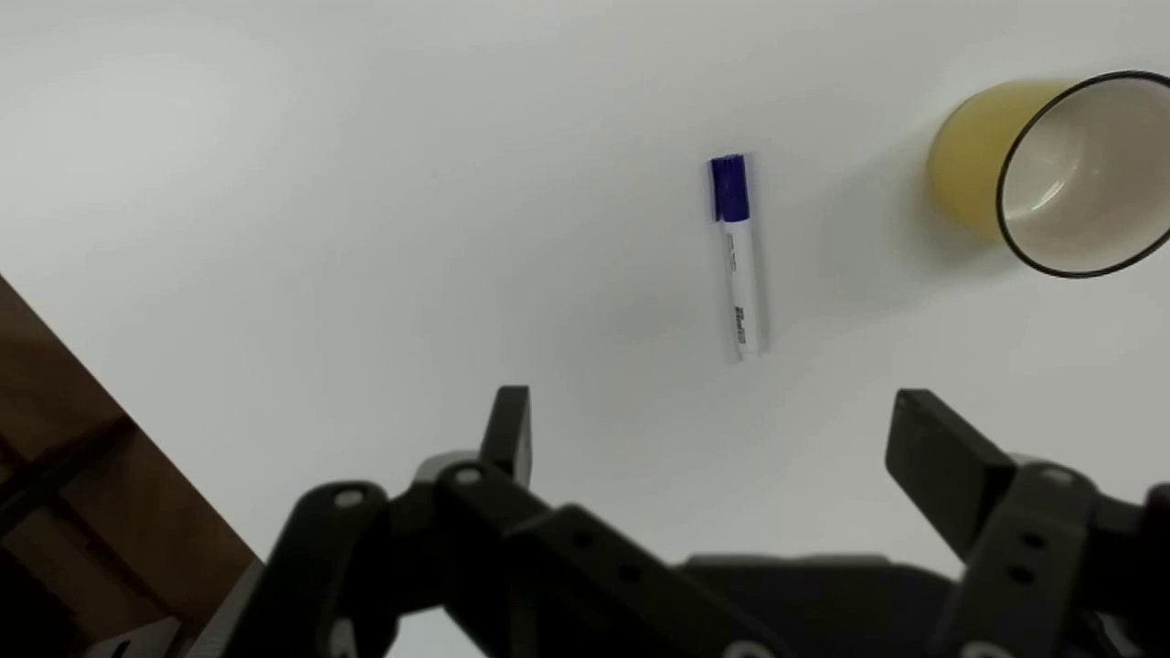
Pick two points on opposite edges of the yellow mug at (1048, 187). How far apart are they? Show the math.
Actual size: about 9.4 cm
Opposite edges: (1048, 79), (1048, 273)
Apparent size = 273 - 79 = 194 px
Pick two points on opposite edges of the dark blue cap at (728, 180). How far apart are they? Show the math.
Actual size: about 3.9 cm
Opposite edges: (726, 155), (733, 221)
Apparent size = sqrt((733 - 726)^2 + (221 - 155)^2) = 66 px
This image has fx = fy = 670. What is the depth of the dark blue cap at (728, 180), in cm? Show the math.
Depth = focal length * actual size / apparent size = 670 * 3.9 / 66 = 39.6 cm
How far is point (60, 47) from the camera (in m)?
0.379
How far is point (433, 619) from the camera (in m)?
0.553
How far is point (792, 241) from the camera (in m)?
0.419
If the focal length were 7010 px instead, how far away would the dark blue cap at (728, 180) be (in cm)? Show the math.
Depth = focal length * actual size / apparent size = 7010 * 3.9 / 66 = 414.2 cm
